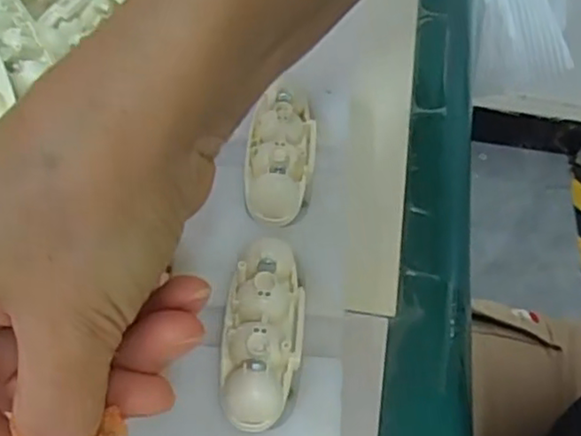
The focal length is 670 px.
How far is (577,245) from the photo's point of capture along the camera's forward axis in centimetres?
127.6

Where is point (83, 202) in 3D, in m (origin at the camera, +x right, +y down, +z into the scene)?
(-0.043, -0.003, 0.138)

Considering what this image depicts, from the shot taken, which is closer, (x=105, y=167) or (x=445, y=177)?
(x=105, y=167)

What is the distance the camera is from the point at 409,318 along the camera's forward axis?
9.85 inches

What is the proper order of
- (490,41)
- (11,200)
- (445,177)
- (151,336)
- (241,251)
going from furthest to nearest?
(490,41) > (445,177) > (241,251) > (151,336) > (11,200)

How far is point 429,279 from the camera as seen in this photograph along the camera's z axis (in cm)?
25.9

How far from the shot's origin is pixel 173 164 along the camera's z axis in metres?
0.15

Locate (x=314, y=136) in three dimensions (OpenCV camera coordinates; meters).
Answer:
(0.010, -0.032, 0.264)

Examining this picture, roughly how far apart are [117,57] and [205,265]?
10.7cm

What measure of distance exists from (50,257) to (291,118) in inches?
5.38

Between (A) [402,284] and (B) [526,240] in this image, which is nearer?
(A) [402,284]

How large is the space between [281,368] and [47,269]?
0.304ft

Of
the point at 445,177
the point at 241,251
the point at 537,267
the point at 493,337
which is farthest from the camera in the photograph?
the point at 537,267

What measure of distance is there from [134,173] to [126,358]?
0.174ft

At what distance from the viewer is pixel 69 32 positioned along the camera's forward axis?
28.3 centimetres

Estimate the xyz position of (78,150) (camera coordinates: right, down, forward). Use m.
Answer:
(-0.044, -0.014, 0.137)

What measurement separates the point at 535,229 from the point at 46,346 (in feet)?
4.13

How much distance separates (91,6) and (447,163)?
17.4 cm

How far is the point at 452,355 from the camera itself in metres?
0.25

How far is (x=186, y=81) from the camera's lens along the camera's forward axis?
14.4cm

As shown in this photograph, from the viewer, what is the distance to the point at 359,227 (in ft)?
0.85

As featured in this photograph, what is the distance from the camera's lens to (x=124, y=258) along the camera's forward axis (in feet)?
0.48

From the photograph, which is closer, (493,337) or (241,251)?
(241,251)
